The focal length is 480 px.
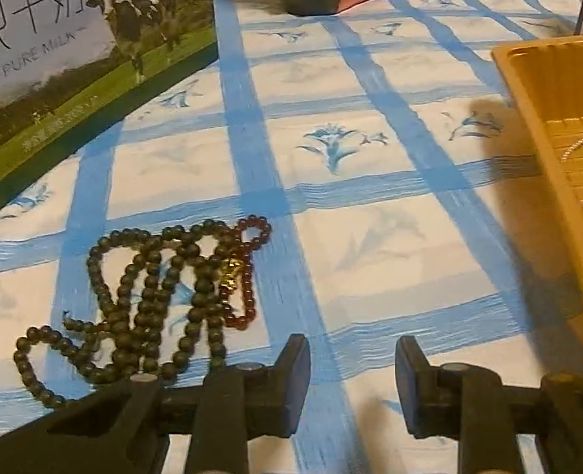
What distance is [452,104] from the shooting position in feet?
1.218

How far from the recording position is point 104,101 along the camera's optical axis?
35.7 cm

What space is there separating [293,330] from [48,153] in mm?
239

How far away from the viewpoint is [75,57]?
316 millimetres

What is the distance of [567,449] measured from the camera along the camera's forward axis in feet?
0.213

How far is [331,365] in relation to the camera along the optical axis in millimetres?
208

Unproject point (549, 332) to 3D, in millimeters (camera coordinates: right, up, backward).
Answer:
(125, -48, -208)

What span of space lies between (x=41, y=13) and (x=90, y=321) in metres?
0.211

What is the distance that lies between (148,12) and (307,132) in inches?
6.75

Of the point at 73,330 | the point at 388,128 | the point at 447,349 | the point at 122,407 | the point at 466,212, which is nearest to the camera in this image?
the point at 122,407

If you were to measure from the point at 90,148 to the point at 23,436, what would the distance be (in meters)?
0.321

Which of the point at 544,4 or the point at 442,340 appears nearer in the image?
the point at 442,340

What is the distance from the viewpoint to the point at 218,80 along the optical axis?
0.417m

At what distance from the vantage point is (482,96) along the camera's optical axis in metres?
0.382

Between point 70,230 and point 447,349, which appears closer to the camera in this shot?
point 447,349

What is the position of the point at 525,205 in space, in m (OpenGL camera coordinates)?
(0.146, 0.020, -0.277)

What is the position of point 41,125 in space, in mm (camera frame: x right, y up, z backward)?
(-187, 80, -315)

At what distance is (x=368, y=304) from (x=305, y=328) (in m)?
0.033

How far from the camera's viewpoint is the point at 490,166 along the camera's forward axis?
307 mm

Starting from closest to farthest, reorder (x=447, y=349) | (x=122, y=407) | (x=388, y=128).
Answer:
(x=122, y=407) < (x=447, y=349) < (x=388, y=128)

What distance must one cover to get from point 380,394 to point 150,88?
1.060 ft

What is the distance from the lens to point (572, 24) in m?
0.546
